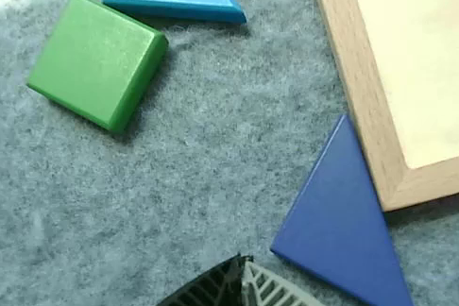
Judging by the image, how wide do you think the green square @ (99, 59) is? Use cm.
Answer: That'd be about 3.5 centimetres.
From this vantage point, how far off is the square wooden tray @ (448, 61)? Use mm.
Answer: Around 128 millimetres.
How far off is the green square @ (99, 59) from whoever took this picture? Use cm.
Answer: Looks like 13.6 centimetres.
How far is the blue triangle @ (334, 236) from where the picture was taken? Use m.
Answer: Estimated at 0.124 metres.
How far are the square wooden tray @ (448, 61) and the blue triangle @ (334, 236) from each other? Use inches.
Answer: The distance is about 2.5 inches.
